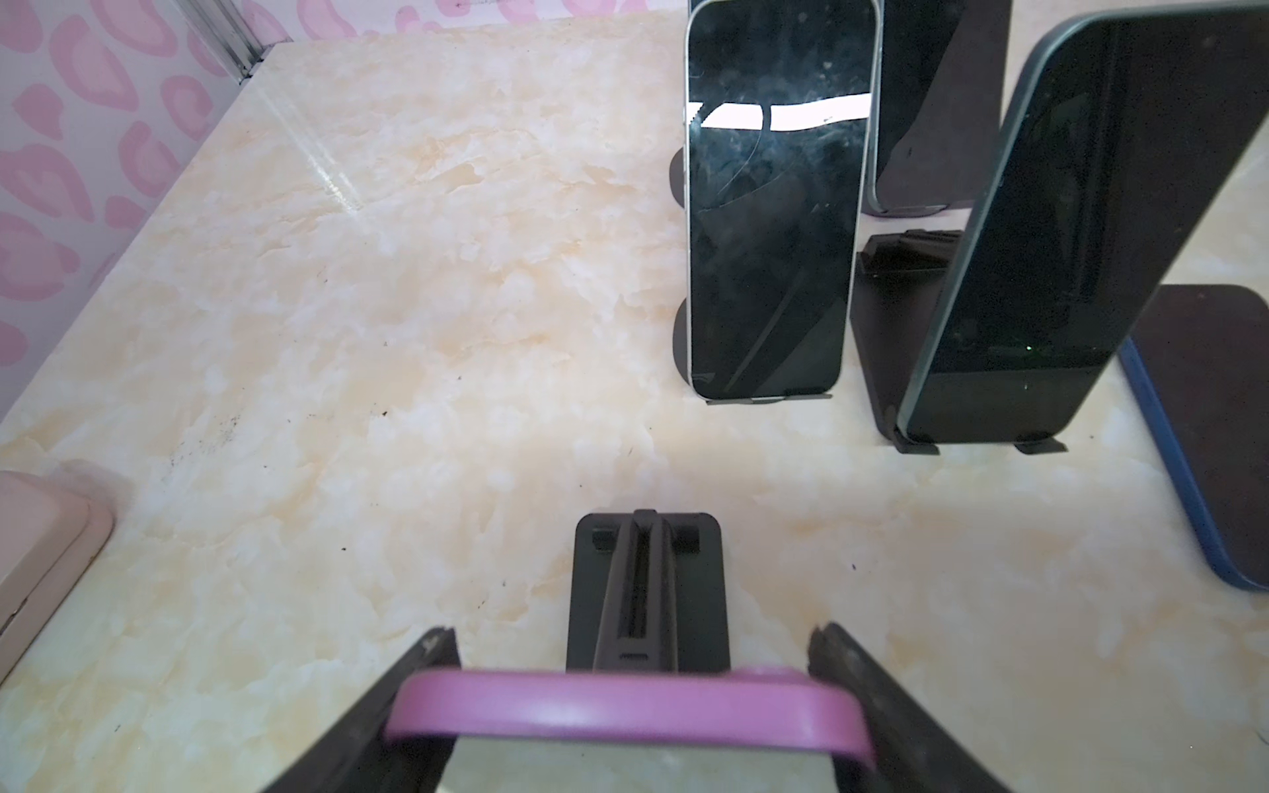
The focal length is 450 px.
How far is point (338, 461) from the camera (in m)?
0.253
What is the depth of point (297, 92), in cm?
43.5
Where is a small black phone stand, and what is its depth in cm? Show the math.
Pixel: (901, 262)
Endpoints: (887, 439), (909, 230)
Apparent size = √((909 − 887)² + (439 − 230)²) = 210 px
Physical size ≈ 11.2 cm
Depth = focal length × physical size ÷ apparent size = 450 × 11.2 ÷ 210 = 24.0 cm
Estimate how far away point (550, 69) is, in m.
0.410
